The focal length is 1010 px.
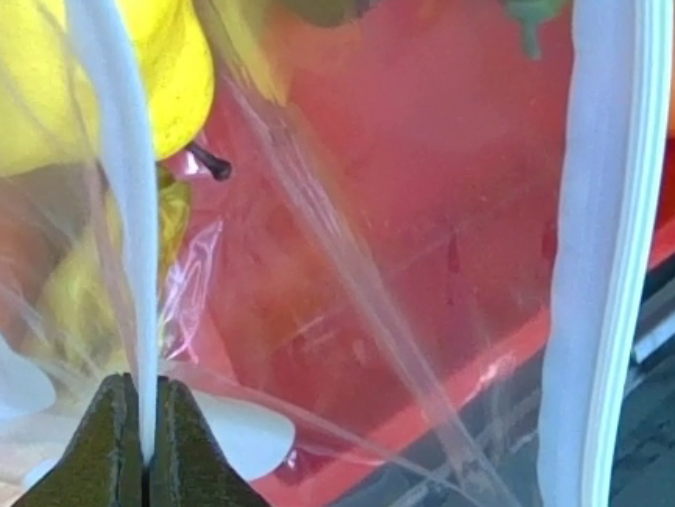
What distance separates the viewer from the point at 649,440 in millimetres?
550

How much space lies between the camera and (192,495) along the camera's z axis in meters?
0.099

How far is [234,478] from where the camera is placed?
0.347 ft

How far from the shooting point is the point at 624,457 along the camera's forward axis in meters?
0.539

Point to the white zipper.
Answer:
(608, 173)

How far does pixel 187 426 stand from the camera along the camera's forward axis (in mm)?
123

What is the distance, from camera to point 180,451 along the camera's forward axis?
112mm

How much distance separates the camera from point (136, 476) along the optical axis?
0.347 ft
